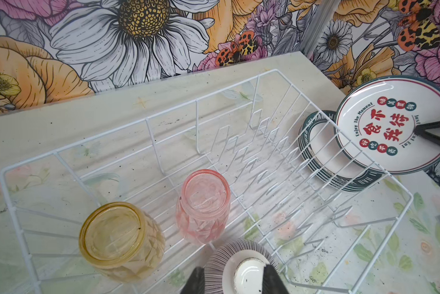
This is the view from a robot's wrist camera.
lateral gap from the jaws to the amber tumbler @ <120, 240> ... 115mm left
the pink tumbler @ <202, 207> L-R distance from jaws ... 36mm left
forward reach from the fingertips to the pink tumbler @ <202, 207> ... 127mm
